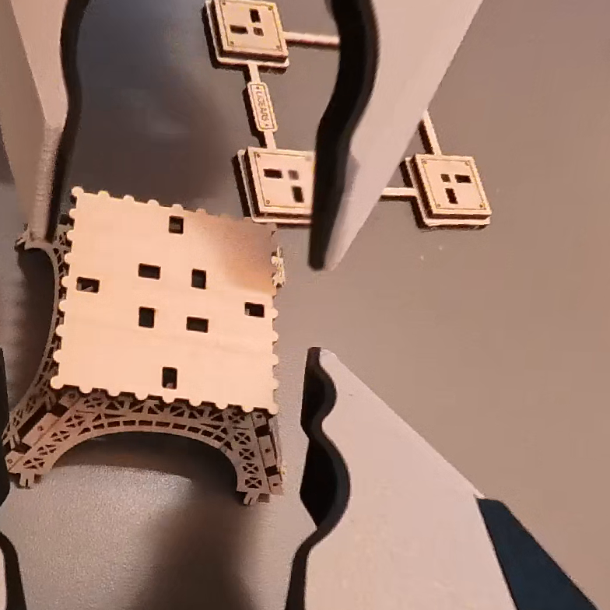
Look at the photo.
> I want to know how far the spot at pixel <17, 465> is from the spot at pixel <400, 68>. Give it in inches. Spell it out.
Four inches.
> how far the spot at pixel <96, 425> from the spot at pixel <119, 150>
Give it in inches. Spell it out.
Four inches.
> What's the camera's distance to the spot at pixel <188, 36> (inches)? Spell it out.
Eight inches.
